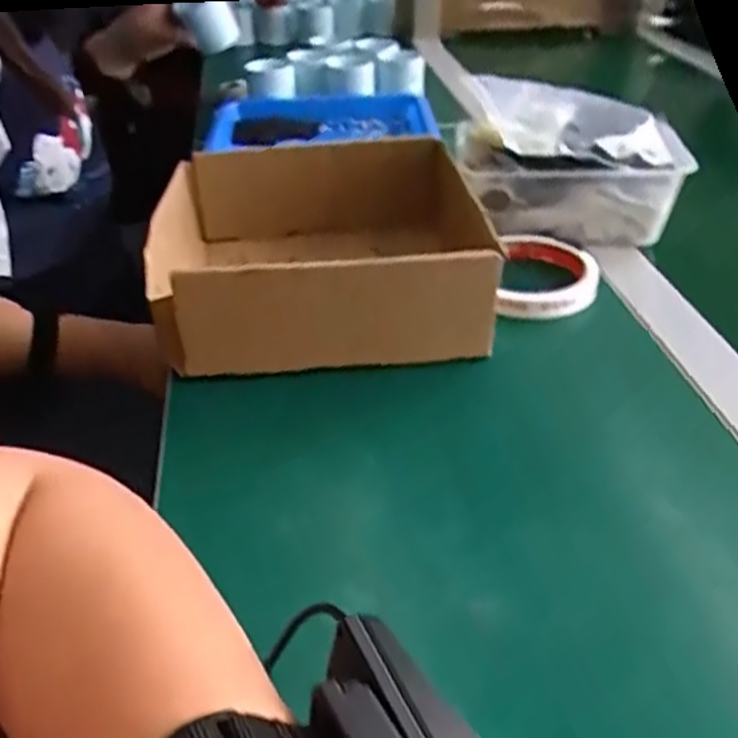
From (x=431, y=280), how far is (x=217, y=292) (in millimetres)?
121

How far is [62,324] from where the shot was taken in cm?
67.0

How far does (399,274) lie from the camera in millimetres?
446

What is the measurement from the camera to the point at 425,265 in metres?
0.441

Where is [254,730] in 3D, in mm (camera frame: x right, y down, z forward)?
(-30, 96, 207)

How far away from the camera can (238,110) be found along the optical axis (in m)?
0.817

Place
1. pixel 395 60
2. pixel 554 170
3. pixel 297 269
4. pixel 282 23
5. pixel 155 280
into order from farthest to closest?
1. pixel 282 23
2. pixel 395 60
3. pixel 554 170
4. pixel 155 280
5. pixel 297 269

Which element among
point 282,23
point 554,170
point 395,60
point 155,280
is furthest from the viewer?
point 282,23

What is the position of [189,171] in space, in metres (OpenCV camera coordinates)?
(-0.128, -0.140, 0.557)

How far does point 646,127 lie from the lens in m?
0.592

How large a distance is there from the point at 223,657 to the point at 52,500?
83 millimetres

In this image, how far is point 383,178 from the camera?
2.008 feet

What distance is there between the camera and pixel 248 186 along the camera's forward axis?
0.578m

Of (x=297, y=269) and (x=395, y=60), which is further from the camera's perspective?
(x=395, y=60)

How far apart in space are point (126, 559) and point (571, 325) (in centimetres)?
34.5

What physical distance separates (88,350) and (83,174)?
21.6 cm

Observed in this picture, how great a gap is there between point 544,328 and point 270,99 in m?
0.491

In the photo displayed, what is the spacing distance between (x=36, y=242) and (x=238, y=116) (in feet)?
0.821

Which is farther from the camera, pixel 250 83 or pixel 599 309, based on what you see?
pixel 250 83

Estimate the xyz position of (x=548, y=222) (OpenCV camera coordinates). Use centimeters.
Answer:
(13.5, -11.0, 58.9)

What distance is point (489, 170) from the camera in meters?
0.567

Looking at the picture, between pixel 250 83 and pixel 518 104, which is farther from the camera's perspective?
pixel 250 83

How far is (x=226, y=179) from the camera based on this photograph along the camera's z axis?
0.574 m
